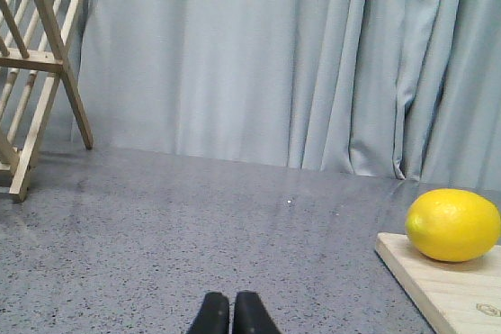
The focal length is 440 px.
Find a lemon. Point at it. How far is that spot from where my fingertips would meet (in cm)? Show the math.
Where the fingertips would meet: at (231, 324), depth: about 11.6 cm
Lemon: at (452, 224), depth: about 37.0 cm
Ahead = object depth - fingertip depth = 37.0 - 11.6 = 25.4 cm
Right of the fingertips: about 18.2 cm
Down from the fingertips: about -1.1 cm
Total distance = sqrt(ahead^2 + right^2 + down^2) = sqrt(25.4^2 + 18.2^2 + (-1.1)^2) = 31.3 cm
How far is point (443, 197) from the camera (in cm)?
38.8
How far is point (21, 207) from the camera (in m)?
0.459
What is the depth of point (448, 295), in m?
0.341
